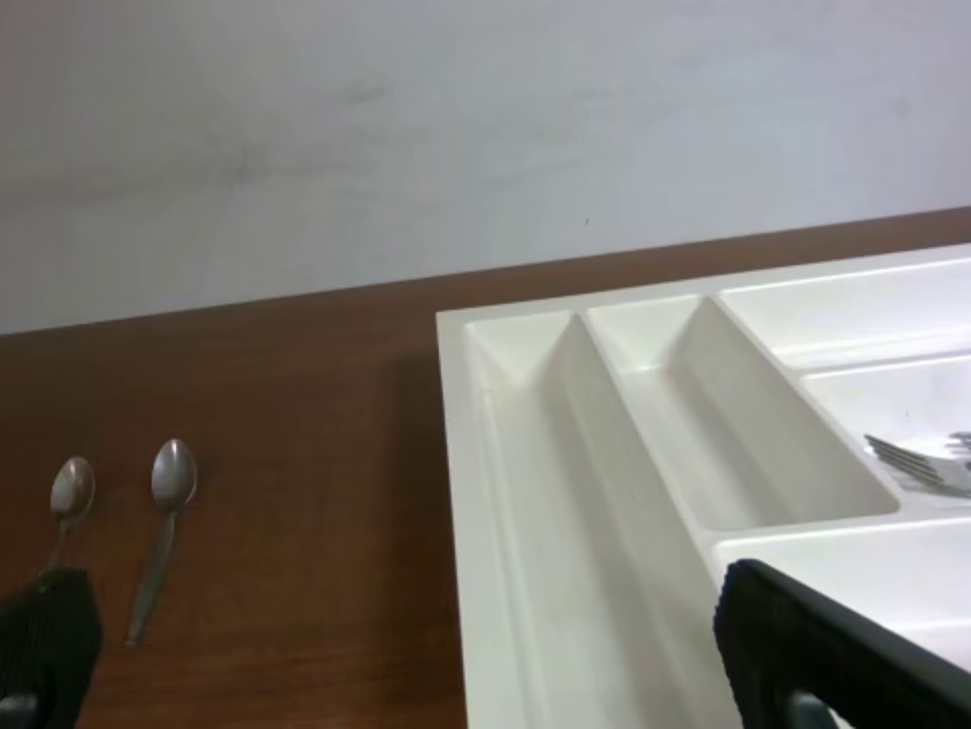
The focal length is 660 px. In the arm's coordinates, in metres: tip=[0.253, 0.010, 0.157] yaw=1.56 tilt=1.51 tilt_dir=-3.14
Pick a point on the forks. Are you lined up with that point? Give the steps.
Forks: at (967, 462)
Where the gripper would land if lowered straight down: below the picture
Error right in the picture ≈ 0.258 m
Error up in the picture ≈ 0.195 m
Picture right, in the arm's axes = (cos(yaw), sin(yaw)) = (cos(1.56), sin(1.56)) = (0.011, 1.000)
Picture up, in the arm's axes = (-sin(yaw), cos(yaw)) = (-1.000, 0.011)
Move = error right × picture right + error up × picture up = 0.258 × (0.011, 1.000) + 0.195 × (-1.000, 0.011) = (-0.192, 0.260) m
Goal = tip + move = (0.253, 0.010) + (-0.192, 0.260) = (0.061, 0.270) m
Distance to move = √((-0.192)² + 0.260²) = 0.323 m
Lined up (within 0.02 m)? 0.323 ≥ 0.02, so no
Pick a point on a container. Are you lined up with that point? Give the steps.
Container: at (573, 466)
Where the gripper would land if lowered straight down: below the picture
Error right in the picture ≈ 0.068 m
Error up in the picture ≈ 0.230 m
Picture right, in the arm's axes = (cos(yaw), sin(yaw)) = (cos(1.56), sin(1.56)) = (0.011, 1.000)
Picture up, in the arm's axes = (-sin(yaw), cos(yaw)) = (-1.000, 0.011)
Move = error right × picture right + error up × picture up = 0.068 × (0.011, 1.000) + 0.230 × (-1.000, 0.011) = (-0.229, 0.071) m
Goal = tip + move = (0.253, 0.010) + (-0.229, 0.071) = (0.024, 0.081) m
Distance to move = √((-0.229)² + 0.071²) = 0.240 m
Lined up (within 0.02 m)? 0.240 ≥ 0.02, so no
